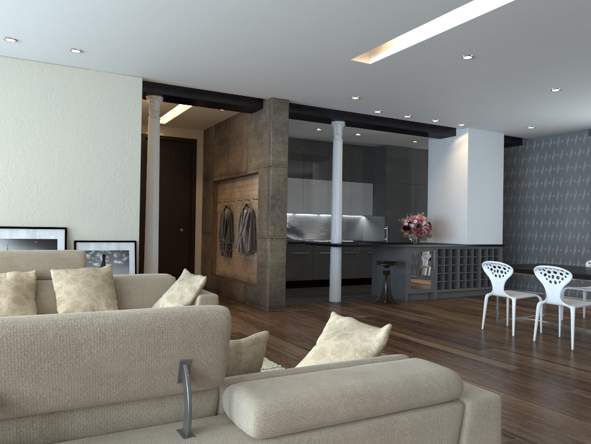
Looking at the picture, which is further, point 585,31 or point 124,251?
point 124,251

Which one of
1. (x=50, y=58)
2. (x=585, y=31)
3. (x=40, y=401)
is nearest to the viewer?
(x=40, y=401)

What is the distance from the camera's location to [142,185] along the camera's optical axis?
917cm

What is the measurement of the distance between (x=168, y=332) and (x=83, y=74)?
17.7 ft

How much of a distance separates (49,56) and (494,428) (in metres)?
5.67

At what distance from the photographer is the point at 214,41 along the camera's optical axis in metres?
5.05

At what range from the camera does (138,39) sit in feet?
16.4

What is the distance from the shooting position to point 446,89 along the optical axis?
21.7ft

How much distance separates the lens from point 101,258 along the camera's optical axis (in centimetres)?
603

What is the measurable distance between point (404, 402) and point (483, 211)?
8222 millimetres

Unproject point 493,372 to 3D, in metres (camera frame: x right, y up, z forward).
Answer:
(1.66, -1.26, 4.29)

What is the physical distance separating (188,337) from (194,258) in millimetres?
8324

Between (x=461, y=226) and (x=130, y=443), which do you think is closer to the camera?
(x=130, y=443)

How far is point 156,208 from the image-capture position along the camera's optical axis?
22.4 feet

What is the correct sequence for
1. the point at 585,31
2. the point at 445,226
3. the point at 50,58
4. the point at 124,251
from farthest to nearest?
the point at 445,226 → the point at 124,251 → the point at 50,58 → the point at 585,31

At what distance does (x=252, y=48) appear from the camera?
521cm

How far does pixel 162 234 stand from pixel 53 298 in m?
5.13

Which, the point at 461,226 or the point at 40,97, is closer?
the point at 40,97

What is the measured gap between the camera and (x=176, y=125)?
366 inches

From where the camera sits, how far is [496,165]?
9403mm

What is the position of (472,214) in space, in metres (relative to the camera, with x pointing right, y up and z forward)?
(3.16, 0.14, 9.11)

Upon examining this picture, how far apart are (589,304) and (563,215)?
4.58 m

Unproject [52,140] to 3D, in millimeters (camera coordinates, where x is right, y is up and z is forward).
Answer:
(-2764, 923, 5828)
